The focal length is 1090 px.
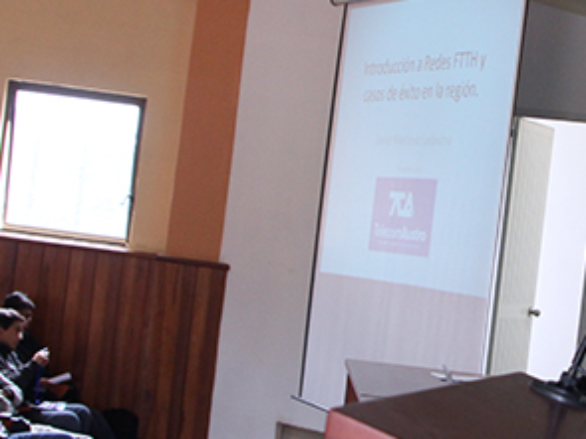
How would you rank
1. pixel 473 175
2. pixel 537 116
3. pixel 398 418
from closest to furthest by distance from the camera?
pixel 398 418 < pixel 473 175 < pixel 537 116

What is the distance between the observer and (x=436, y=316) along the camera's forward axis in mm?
5626

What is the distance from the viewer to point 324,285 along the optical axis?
6.33 meters

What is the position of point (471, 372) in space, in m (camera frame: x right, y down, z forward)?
(0.83, 0.72, 5.04)

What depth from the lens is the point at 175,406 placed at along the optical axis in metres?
6.87

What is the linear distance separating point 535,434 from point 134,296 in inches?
237

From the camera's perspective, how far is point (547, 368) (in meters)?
7.09

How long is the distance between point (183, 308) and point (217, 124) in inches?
44.8

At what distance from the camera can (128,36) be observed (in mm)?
7204

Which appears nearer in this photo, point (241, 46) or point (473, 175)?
point (473, 175)

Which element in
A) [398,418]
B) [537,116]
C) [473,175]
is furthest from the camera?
[537,116]

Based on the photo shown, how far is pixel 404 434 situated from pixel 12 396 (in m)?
5.44

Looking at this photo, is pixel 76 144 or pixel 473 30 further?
pixel 76 144

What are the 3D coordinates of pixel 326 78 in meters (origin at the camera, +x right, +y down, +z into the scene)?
(0.22, -0.86, 6.77)

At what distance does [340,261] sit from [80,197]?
6.27 feet

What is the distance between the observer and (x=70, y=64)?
7252 millimetres

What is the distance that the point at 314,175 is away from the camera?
6.79m

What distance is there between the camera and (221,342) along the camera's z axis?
6.84m

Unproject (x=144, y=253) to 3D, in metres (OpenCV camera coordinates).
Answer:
(-0.89, 0.21, 7.02)

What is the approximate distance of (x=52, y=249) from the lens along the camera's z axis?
7.05 meters

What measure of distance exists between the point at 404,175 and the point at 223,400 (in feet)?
6.31

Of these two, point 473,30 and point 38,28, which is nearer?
point 473,30

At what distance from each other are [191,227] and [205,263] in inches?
9.2
